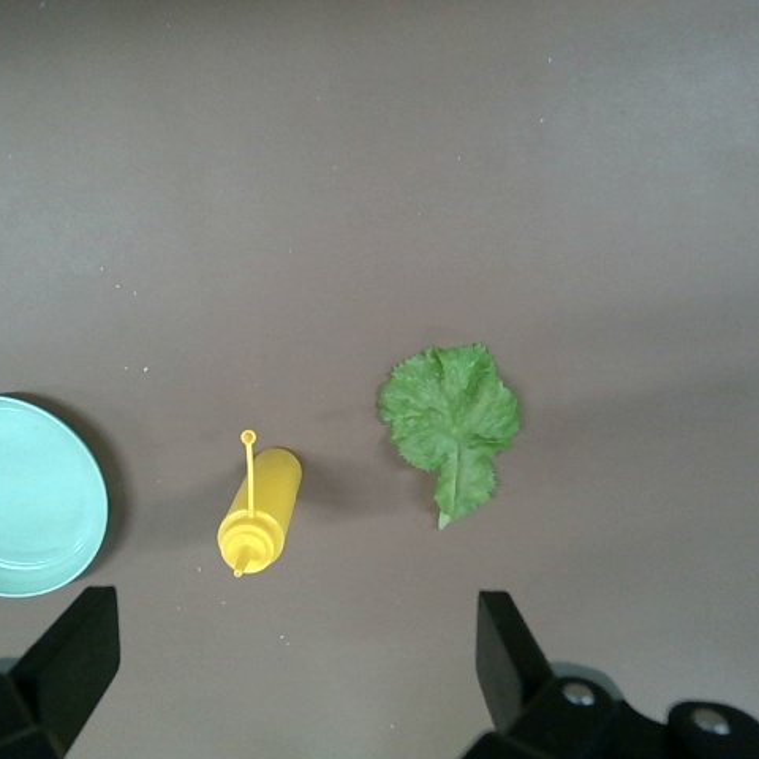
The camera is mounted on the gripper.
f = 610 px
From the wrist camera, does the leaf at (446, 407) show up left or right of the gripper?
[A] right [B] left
A
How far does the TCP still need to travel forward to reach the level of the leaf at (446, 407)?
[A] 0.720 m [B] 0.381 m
B
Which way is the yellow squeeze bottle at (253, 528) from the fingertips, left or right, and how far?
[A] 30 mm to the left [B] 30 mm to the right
A
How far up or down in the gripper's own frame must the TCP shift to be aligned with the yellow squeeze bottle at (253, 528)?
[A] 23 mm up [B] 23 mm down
B
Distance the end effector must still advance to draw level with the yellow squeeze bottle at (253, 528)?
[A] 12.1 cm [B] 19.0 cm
A
